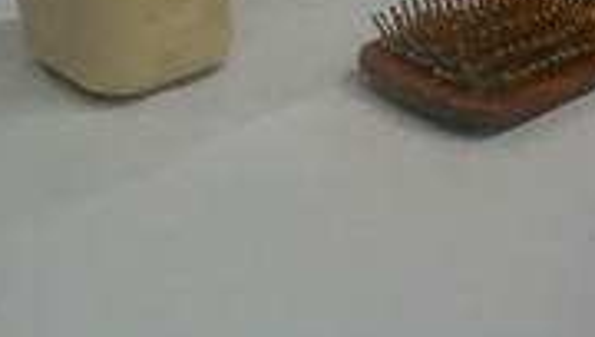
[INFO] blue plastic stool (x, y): Not in this picture
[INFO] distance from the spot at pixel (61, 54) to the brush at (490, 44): 19.1 centimetres
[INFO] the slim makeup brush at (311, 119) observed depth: Not in view
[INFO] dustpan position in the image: Not in view
